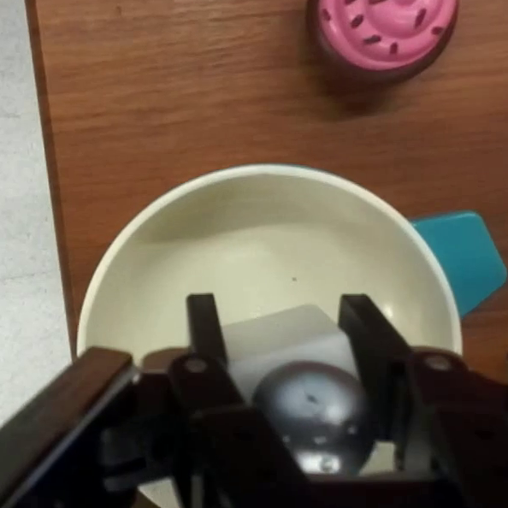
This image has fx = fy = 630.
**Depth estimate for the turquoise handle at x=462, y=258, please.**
0.198 m

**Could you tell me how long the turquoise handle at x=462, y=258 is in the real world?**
0.030 m

